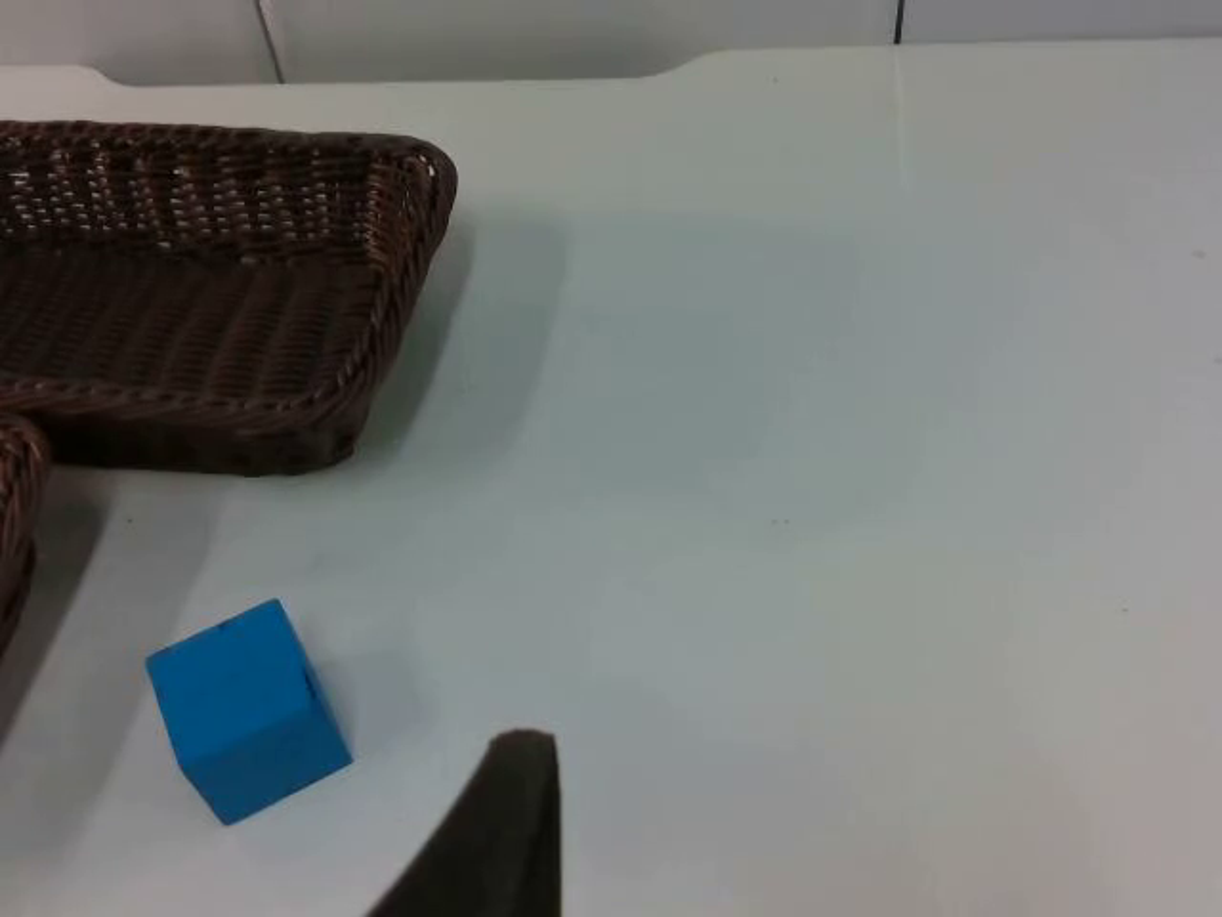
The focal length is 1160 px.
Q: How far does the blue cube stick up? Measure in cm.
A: about 5.0 cm
